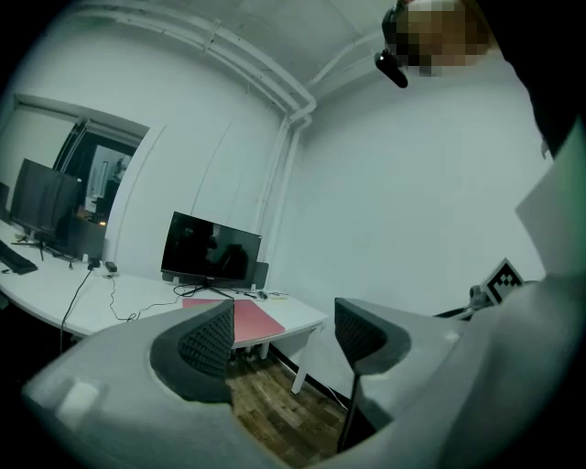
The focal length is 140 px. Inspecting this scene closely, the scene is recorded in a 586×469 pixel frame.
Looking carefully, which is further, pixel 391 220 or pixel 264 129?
pixel 264 129

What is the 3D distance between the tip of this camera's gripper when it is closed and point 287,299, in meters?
1.132

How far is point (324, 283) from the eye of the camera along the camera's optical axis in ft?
3.527

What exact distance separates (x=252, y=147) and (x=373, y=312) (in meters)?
1.551

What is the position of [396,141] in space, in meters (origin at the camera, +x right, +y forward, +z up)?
(0.902, 0.879, 0.779)

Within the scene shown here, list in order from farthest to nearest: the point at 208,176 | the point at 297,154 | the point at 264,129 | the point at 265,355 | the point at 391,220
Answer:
1. the point at 297,154
2. the point at 264,129
3. the point at 265,355
4. the point at 208,176
5. the point at 391,220

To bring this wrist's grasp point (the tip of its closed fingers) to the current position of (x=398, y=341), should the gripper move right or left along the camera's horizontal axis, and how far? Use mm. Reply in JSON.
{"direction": "right", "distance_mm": 31}

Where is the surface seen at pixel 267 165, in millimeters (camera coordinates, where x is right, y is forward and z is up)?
(-243, 1367, 715)

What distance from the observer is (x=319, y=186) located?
1406 mm

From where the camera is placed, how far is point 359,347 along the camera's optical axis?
0.056 meters

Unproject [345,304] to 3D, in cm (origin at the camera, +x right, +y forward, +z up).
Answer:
(3.4, 7.7, -4.5)

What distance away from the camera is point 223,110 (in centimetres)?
100.0

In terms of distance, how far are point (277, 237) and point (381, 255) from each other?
0.951 metres

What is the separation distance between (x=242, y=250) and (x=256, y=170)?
813mm

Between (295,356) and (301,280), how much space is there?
0.770 metres

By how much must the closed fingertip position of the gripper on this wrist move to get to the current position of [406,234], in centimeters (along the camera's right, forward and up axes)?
(73.9, 62.8, 4.0)

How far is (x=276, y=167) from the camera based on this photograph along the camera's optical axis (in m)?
1.369

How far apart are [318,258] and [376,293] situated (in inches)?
21.53

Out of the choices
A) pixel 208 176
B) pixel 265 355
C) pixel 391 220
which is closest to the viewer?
pixel 391 220

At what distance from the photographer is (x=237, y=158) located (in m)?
1.150

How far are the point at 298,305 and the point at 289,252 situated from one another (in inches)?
22.47

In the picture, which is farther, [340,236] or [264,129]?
[264,129]

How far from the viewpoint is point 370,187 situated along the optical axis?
3.273 feet

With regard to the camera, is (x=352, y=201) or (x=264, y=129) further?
(x=264, y=129)

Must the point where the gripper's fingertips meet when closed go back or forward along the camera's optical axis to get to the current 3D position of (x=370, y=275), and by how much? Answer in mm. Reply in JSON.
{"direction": "forward", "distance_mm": 737}

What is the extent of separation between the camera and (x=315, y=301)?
3.555 feet

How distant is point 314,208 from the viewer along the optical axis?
1.373 m
